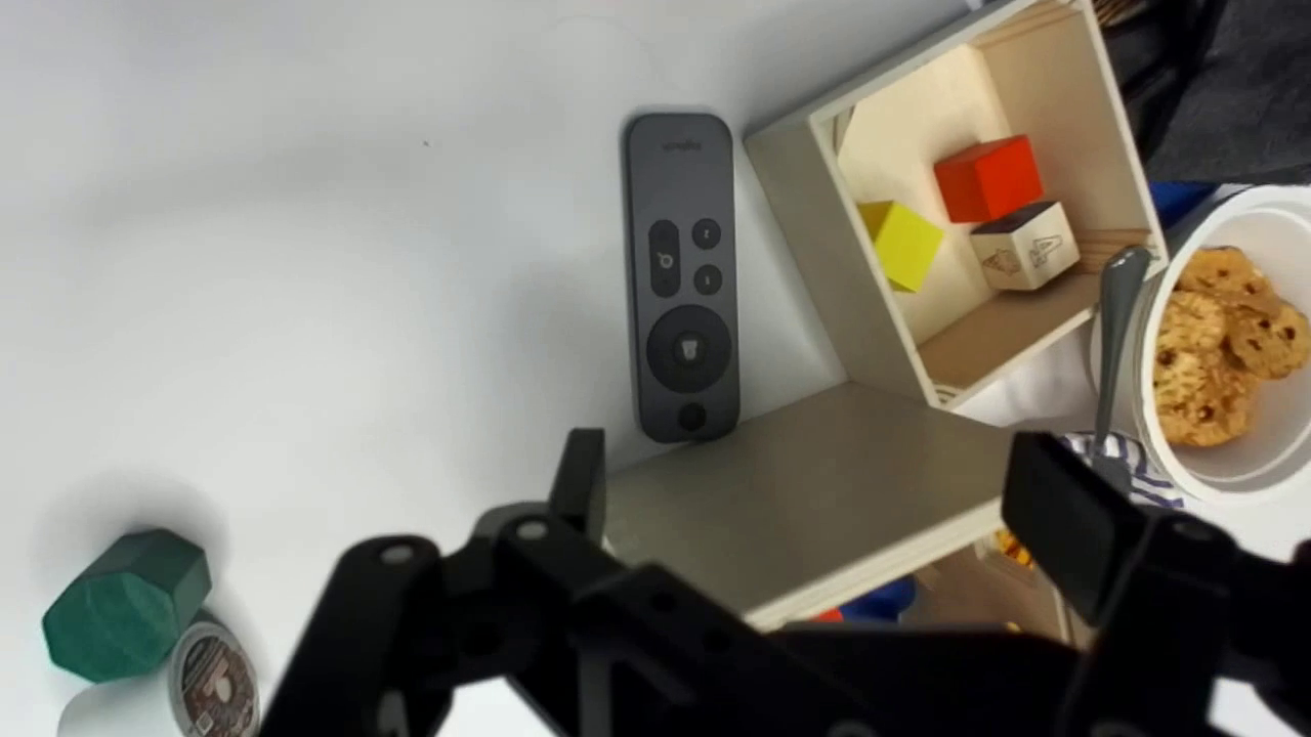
Tell me how long the grey remote control at pixel 684,276 is, end to end. Give it in cm. Leave out the unit.
Answer: 14.0
How wide is the grey remote control at pixel 684,276, for grasping purposes, in cm? Leave out the unit.
Answer: 4.8
Who is nearer to the camera, the white tabletop at pixel 306,306 or the green block at pixel 124,604?
Answer: green block
Estimate how far the yellow block at pixel 904,245 lies from the lettered cube at pixel 1025,245 in the physical scene. Give it in cm. Leave out the unit.
Answer: 6.2
